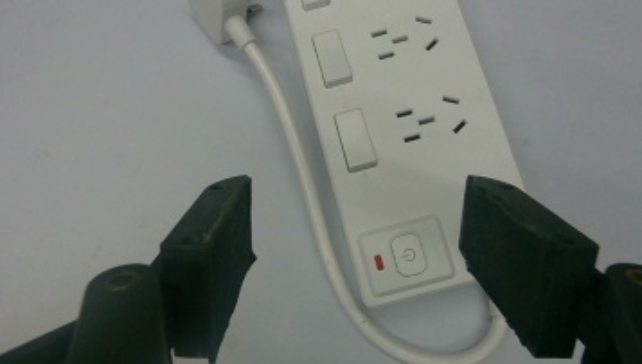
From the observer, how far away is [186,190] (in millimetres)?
215

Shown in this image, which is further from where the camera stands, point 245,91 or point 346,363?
point 245,91

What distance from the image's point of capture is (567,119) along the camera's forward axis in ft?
0.674

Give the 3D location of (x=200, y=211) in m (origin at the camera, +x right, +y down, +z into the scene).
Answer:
(-0.025, 0.006, 0.080)

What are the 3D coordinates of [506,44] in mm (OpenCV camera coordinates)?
(103, -76, 215)

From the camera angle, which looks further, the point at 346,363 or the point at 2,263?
the point at 2,263

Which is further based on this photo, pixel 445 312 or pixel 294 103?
pixel 294 103

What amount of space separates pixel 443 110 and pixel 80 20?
223 millimetres

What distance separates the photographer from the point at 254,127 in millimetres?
218

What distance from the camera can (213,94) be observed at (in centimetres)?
22.4

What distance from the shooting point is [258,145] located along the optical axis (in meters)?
0.216

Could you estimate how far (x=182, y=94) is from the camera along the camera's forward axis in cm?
22.5

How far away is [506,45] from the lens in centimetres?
21.5

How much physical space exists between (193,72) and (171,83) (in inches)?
0.55

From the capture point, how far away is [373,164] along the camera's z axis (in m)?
0.183

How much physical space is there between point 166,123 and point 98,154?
4.3cm

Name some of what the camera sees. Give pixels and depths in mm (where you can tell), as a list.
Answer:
- cable (301, 172)
- power button (407, 254): 174 mm
- strip (400, 100): 189 mm

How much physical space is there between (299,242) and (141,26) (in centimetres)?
16.2
